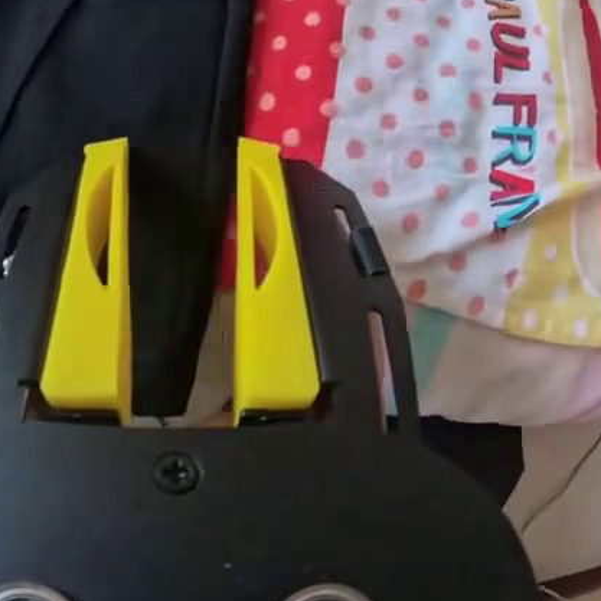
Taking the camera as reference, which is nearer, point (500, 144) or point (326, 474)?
point (326, 474)

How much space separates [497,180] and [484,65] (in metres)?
0.065

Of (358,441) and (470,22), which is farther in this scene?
(470,22)

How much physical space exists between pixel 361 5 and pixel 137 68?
135 millimetres

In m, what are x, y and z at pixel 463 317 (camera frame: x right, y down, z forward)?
(0.081, 0.012, 0.202)

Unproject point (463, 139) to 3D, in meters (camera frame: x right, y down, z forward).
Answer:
(0.088, -0.075, 0.194)

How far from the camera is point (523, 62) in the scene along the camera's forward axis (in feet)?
0.633

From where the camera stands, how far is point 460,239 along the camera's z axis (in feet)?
0.631

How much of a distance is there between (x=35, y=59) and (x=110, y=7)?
0.197ft

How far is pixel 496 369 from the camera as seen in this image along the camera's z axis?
0.712ft

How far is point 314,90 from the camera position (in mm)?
186

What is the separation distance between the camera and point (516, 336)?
0.678 ft

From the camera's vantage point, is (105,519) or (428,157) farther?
(428,157)

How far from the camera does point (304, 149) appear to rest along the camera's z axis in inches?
7.35

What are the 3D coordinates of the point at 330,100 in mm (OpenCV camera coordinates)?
(19, -97, 187)

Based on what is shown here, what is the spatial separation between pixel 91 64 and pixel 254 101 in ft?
0.336

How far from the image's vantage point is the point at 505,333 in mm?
206

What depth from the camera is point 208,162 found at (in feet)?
0.593

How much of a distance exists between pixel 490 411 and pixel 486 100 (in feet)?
0.570

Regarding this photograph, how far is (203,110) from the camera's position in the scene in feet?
0.594

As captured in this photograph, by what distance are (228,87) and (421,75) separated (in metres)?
0.104
